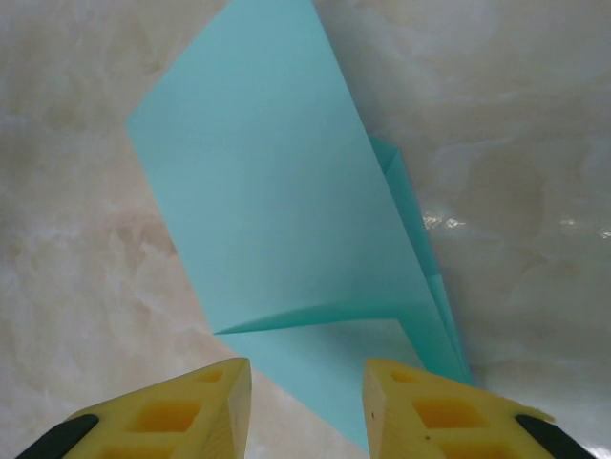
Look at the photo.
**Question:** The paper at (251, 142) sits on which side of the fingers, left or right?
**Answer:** left

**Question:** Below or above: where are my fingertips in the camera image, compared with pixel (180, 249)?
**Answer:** below

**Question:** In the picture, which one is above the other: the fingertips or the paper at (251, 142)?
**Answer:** the paper at (251, 142)

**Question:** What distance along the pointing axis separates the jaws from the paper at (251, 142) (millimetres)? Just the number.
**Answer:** 57

